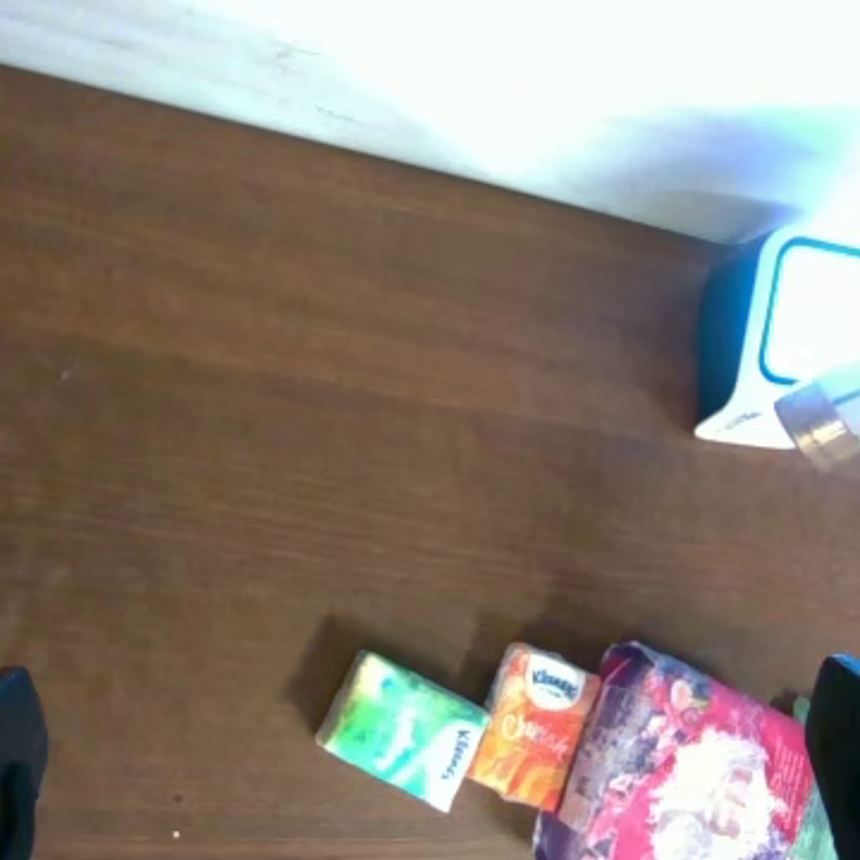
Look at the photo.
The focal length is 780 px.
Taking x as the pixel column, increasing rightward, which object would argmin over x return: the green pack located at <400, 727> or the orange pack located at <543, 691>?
The green pack.
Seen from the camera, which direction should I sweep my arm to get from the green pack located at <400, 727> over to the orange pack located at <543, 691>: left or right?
Right.
